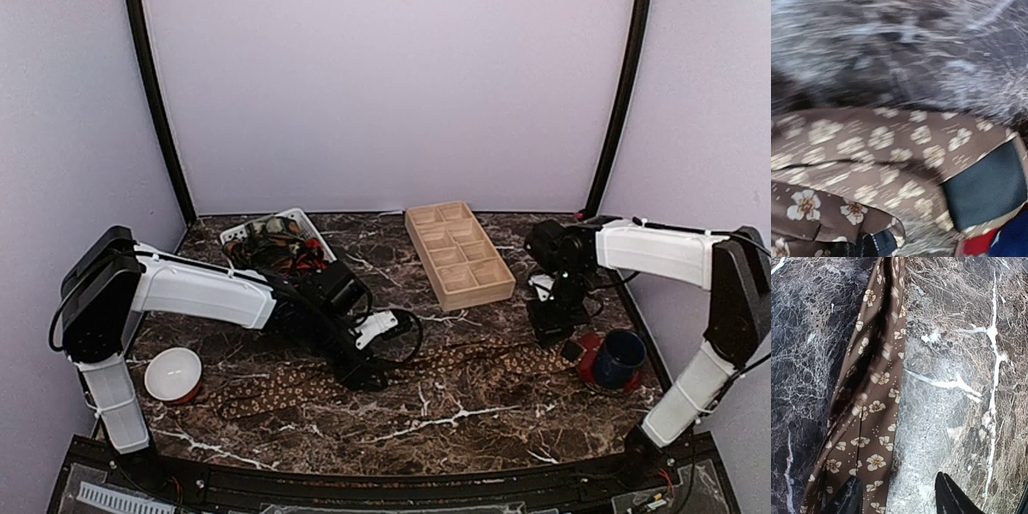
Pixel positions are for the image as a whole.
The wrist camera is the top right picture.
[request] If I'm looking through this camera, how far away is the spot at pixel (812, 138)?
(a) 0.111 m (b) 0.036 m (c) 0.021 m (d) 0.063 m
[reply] (a) 0.111 m
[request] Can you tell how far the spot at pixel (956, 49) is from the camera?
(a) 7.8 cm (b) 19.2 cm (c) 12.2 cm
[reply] (c) 12.2 cm
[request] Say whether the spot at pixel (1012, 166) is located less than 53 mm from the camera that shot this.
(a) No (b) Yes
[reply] (a) No
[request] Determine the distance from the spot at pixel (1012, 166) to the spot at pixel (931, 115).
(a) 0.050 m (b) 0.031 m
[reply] (a) 0.050 m
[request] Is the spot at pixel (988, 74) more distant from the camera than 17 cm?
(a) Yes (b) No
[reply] (b) No
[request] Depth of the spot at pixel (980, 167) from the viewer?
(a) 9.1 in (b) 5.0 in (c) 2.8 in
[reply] (b) 5.0 in
